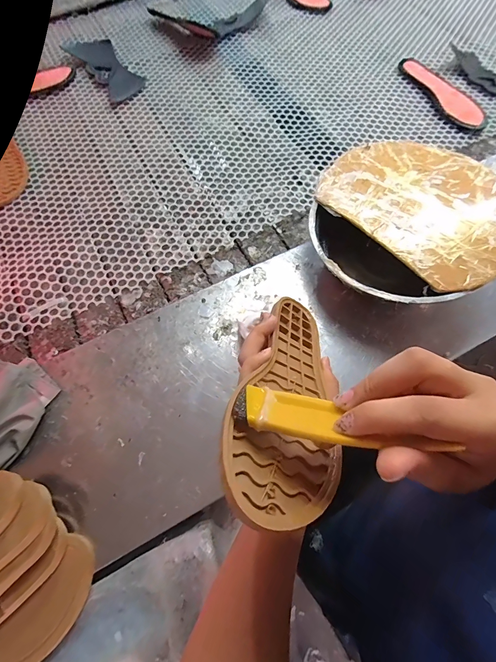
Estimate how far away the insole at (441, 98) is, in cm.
61.1
